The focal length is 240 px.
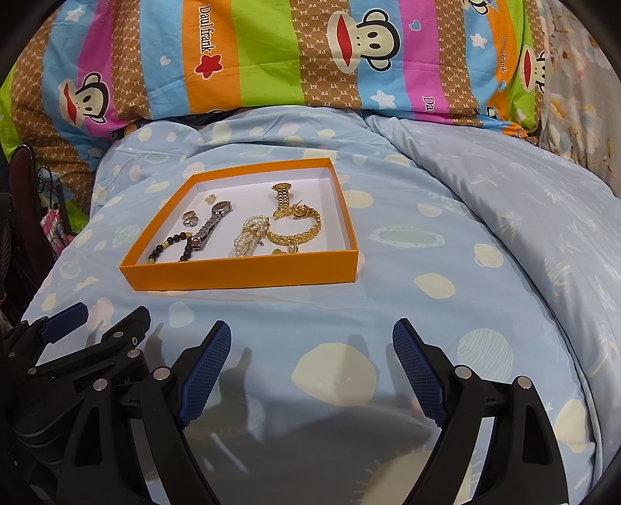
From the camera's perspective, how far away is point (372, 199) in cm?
27.7

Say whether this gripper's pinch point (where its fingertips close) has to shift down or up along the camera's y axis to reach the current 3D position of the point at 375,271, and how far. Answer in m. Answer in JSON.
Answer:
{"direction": "up", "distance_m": 0.028}

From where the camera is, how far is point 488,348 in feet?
0.410

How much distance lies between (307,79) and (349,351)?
0.593 m

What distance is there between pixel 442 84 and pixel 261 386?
0.794m

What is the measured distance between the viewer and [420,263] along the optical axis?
19.0 centimetres

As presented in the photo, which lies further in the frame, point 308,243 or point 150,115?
point 150,115

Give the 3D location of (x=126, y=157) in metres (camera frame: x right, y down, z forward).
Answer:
(-0.503, -0.281, 0.462)

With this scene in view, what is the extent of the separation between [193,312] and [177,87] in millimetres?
574

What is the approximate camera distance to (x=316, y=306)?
0.165 m

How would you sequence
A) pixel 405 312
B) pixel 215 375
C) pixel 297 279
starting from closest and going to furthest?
pixel 215 375
pixel 405 312
pixel 297 279

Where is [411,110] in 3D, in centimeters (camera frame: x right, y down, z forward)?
(26.7, -40.4, 51.0)

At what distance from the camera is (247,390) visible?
12.3 cm

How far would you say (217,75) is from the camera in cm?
40.8

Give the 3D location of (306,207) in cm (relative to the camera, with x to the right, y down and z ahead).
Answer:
(-0.6, -5.8, 25.4)

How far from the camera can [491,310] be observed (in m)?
0.147

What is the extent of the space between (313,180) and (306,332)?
235 millimetres

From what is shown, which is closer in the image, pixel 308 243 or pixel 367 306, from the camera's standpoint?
pixel 367 306

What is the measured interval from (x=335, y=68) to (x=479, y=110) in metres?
0.465

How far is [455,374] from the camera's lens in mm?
64

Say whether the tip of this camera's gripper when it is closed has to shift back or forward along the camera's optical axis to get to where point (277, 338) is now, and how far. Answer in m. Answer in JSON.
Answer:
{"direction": "forward", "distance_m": 0.020}

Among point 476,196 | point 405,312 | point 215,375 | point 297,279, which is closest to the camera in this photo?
point 215,375

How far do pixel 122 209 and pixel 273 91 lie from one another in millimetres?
419

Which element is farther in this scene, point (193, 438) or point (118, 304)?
point (118, 304)

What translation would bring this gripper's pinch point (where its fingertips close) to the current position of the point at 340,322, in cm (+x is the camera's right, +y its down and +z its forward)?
(1.8, 0.4, 2.6)

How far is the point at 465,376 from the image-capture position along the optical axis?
2.45 inches

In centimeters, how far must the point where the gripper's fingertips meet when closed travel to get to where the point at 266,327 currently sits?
4.2
